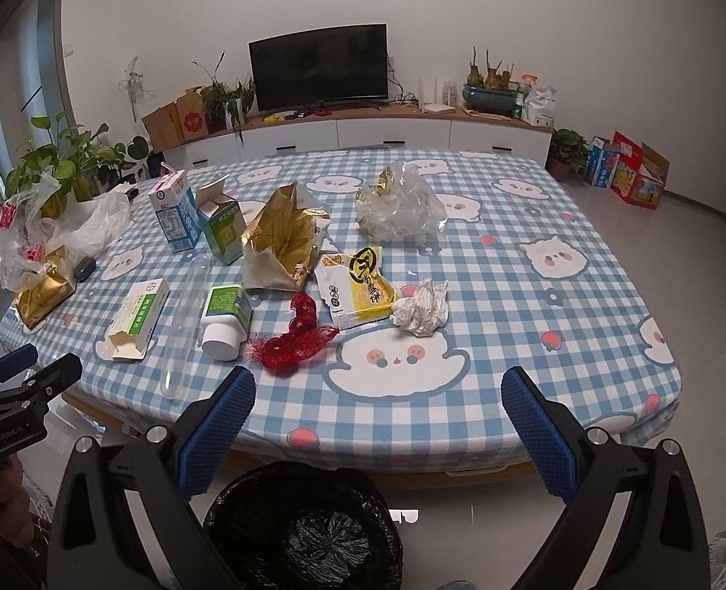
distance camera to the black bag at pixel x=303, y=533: 0.494 meters
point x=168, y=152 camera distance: 1.459 meters
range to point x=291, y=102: 1.402 meters
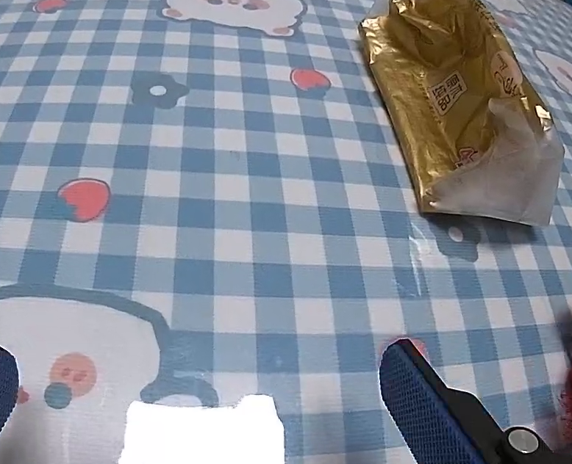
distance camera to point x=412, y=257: 0.194 meters
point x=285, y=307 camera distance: 0.166 meters
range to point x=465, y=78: 0.229 meters
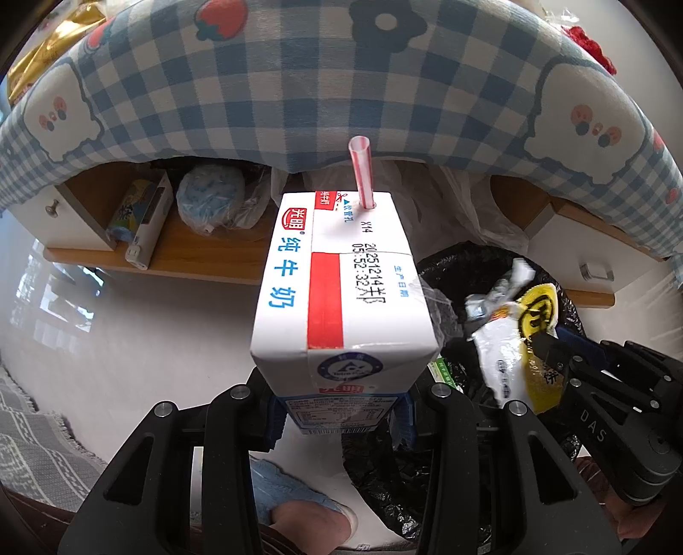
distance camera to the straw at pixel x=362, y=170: 0.070 meters
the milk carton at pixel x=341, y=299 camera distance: 0.059 meters
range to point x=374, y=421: 0.102 meters
